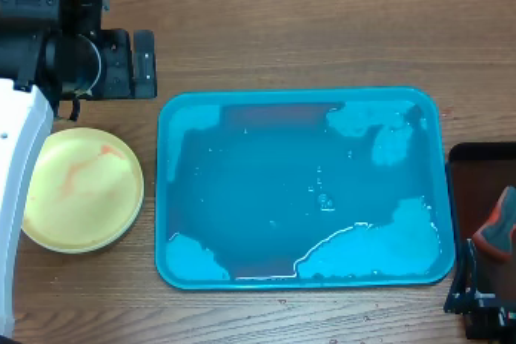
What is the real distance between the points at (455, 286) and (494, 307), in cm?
6.1
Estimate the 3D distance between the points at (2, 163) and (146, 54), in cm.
26.2
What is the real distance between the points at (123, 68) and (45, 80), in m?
0.175
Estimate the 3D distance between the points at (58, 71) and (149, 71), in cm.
18.3
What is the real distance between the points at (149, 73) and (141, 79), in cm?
1.0
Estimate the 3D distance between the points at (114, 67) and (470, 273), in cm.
41.7
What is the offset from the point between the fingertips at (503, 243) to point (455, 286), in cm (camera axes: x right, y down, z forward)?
-5.8, 4.6, -1.6
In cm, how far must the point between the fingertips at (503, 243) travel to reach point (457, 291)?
7.7
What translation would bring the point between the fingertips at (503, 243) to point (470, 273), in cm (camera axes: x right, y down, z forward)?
-5.3, 2.8, -4.9
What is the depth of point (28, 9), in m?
0.542
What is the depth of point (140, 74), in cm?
68.5
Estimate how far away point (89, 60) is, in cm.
61.6
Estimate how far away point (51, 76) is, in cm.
51.0
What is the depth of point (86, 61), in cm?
60.8
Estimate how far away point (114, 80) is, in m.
0.668
